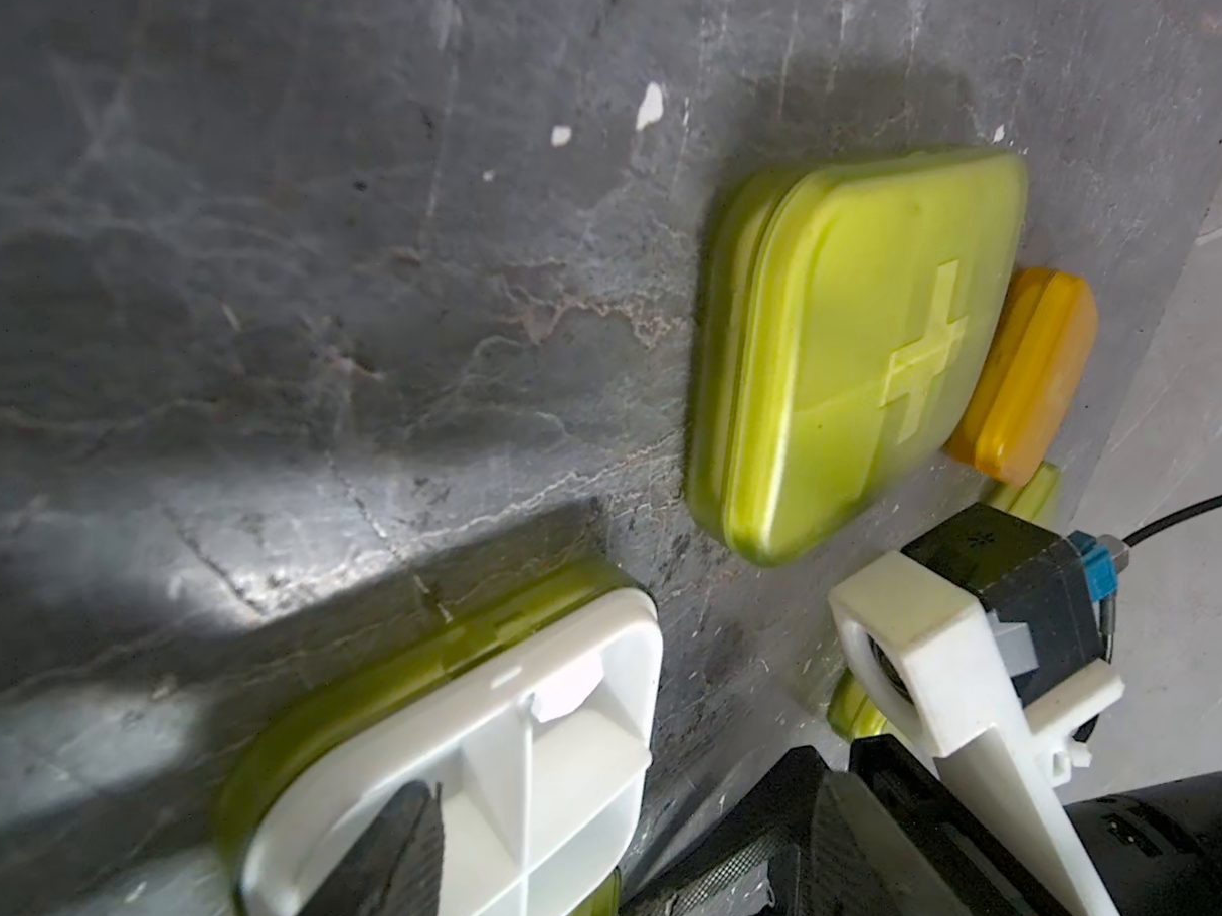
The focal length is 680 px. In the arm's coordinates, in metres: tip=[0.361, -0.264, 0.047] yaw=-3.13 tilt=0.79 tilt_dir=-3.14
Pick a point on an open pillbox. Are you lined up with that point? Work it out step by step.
Open pillbox: pixel (499, 784)
Going straight down, the gripper lands at: (550, 749)
Gap right in the image ~ -0.010 m
Gap up in the image ~ 0.003 m
Image right, in the arm's axes = (cos(yaw), sin(yaw)) = (cos(-3.13), sin(-3.13)) = (-1.000, -0.012)
Image up, in the arm's axes = (-sin(yaw), cos(yaw)) = (0.012, -1.000)
Move = gap right * image right + gap up * image up = -0.010 * (-1.000, -0.012) + 0.003 * (0.012, -1.000) = (0.010, -0.003) m
Target = tip + move = (0.361, -0.264) + (0.010, -0.003) = (0.371, -0.267) m
Length of the move = sqrt(0.010**2 + (-0.003)**2) = 0.010 m
Lined up (within 0.02 m)? 0.010 < 0.02, so yes
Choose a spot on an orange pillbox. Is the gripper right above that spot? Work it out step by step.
Orange pillbox: pixel (1021, 378)
Going straight down, the gripper lands at: (550, 749)
Gap right in the image ~ 0.203 m
Gap up in the image ~ 0.002 m
Image right, in the arm's axes = (cos(yaw), sin(yaw)) = (cos(-3.13), sin(-3.13)) = (-1.000, -0.012)
Image up, in the arm's axes = (-sin(yaw), cos(yaw)) = (0.012, -1.000)
Move = gap right * image right + gap up * image up = 0.203 * (-1.000, -0.012) + 0.002 * (0.012, -1.000) = (-0.203, -0.004) m
Target = tip + move = (0.361, -0.264) + (-0.203, -0.004) = (0.158, -0.268) m
Length of the move = sqrt((-0.203)**2 + (-0.004)**2) = 0.203 m
Lined up (within 0.02 m)? 0.203 >= 0.02, so no
